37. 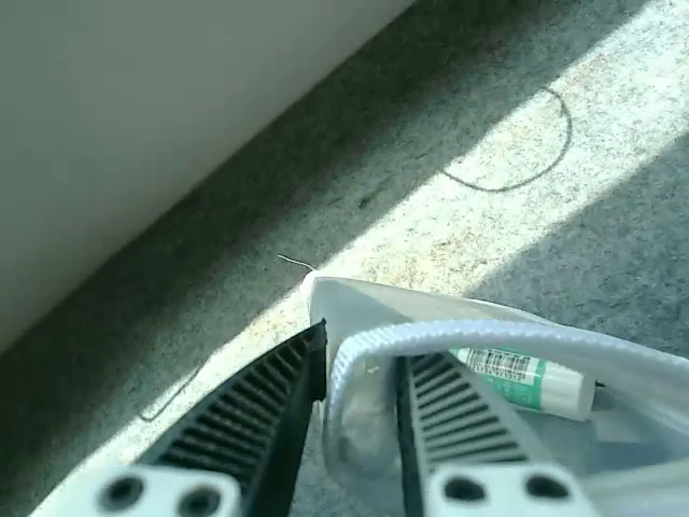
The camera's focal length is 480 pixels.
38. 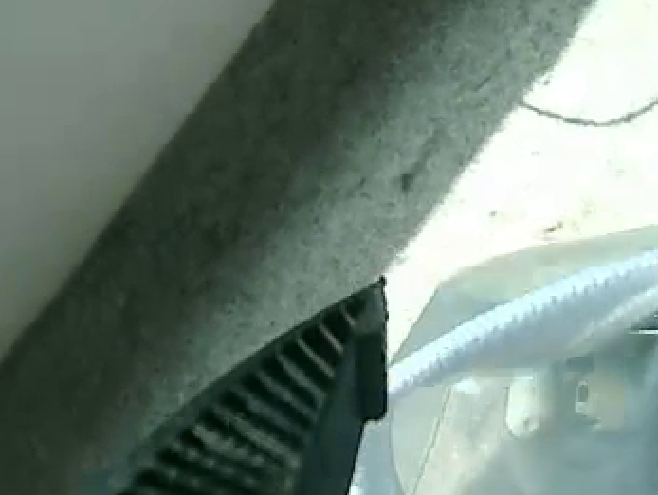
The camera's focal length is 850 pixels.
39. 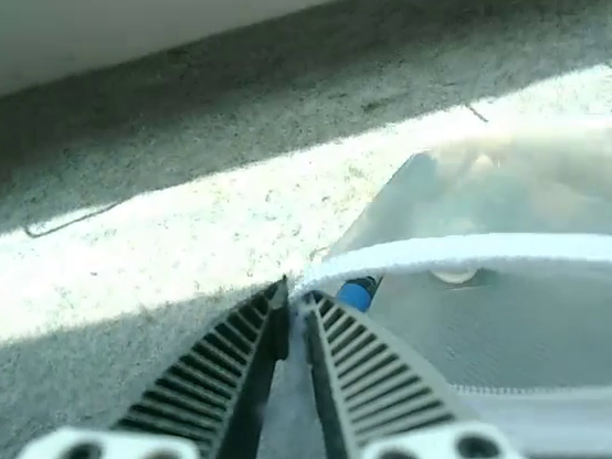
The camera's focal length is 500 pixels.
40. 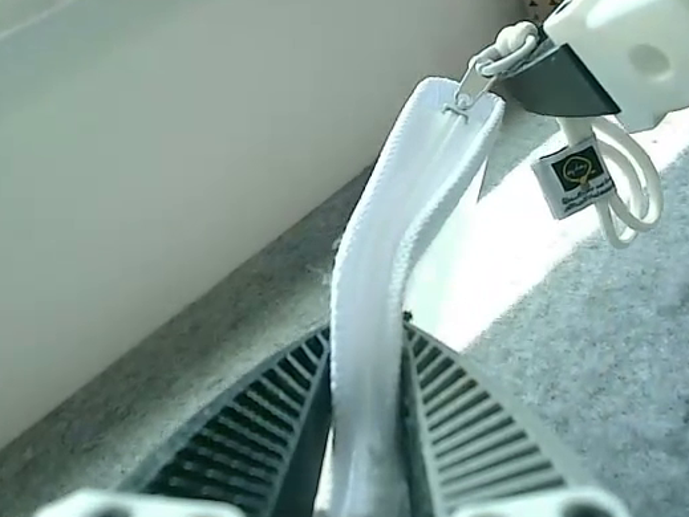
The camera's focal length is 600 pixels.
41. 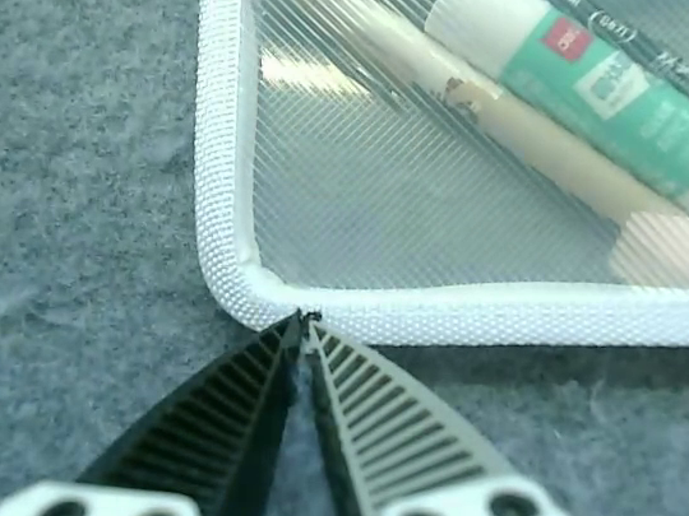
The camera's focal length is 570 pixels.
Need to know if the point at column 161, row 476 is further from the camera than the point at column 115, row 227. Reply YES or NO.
NO.

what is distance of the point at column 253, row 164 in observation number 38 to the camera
0.444 metres.

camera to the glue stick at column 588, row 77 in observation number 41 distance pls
0.169 metres.

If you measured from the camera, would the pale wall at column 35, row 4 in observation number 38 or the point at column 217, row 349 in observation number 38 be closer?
The pale wall at column 35, row 4 in observation number 38.

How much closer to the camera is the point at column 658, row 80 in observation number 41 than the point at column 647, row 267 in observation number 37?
0.117 metres.

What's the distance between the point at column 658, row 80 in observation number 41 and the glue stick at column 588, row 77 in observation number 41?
0.020 metres.

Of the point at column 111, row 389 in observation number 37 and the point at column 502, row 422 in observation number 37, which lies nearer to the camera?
The point at column 502, row 422 in observation number 37.

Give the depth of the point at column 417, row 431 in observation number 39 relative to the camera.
0.083 metres.

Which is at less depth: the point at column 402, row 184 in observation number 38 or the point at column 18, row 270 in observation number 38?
The point at column 402, row 184 in observation number 38.

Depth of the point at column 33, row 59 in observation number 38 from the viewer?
0.389 metres.

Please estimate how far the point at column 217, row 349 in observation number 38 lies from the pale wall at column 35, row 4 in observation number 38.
0.179 metres.

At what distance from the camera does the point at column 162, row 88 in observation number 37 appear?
0.368 metres.

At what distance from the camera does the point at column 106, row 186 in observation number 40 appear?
0.439 metres.

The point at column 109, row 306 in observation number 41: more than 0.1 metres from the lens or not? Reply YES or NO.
YES.

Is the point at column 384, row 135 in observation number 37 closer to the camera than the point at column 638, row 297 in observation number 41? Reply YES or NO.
NO.

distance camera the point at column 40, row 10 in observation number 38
0.377 metres.

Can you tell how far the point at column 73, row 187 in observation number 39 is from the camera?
0.359 metres.

